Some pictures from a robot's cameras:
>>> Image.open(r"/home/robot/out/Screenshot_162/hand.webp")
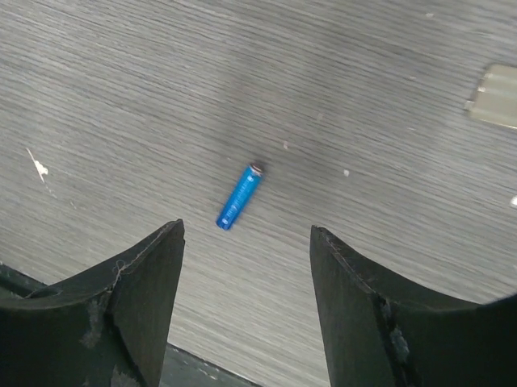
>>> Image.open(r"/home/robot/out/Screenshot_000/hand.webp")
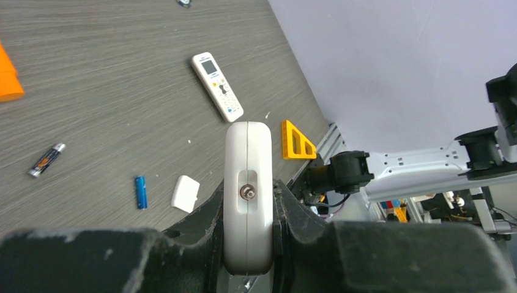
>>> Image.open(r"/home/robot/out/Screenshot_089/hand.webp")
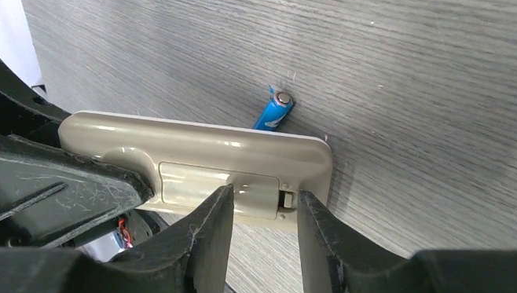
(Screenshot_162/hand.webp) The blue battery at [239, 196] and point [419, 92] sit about 10.3 cm from each other.
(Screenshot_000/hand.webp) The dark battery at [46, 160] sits 26.9 cm from the camera.
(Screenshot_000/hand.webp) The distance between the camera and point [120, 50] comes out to 37.5 cm.
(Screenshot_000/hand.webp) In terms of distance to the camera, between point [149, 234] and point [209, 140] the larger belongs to point [209, 140].
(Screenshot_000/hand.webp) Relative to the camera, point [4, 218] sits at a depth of 24.1 cm.
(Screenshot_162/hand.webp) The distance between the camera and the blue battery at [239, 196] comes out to 19.4 cm.
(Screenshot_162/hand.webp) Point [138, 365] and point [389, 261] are 14.8 cm apart.
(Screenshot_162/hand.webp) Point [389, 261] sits 19.5 cm from the camera.
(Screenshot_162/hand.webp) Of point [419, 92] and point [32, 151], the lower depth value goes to point [419, 92].
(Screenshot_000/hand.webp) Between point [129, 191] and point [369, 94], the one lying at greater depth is point [369, 94].
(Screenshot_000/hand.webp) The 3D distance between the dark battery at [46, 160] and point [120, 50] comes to 18.6 cm.
